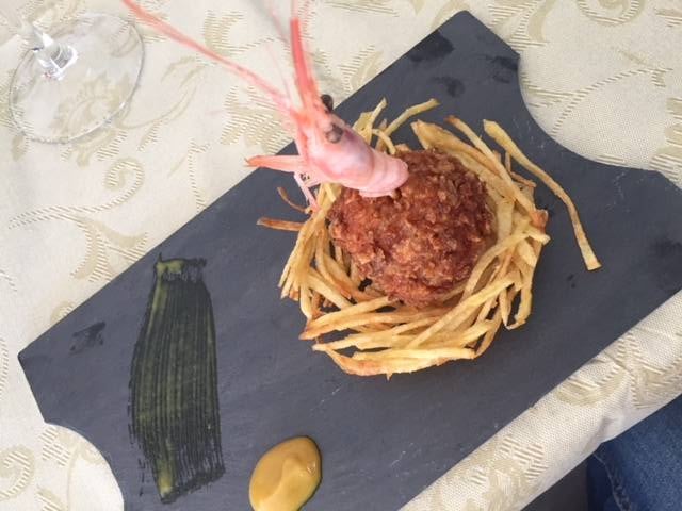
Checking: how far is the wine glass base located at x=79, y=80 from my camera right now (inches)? 22 inches.
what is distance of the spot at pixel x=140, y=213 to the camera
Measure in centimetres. Looks like 52 centimetres.
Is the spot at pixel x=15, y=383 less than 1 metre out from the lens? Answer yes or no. yes
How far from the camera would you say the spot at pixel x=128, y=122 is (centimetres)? Maybe 54 centimetres.
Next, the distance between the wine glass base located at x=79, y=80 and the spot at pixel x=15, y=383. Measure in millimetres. They're about 147 millimetres apart.
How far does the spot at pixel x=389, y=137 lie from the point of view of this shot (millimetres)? The camera is 476 millimetres from the spot at pixel x=389, y=137.
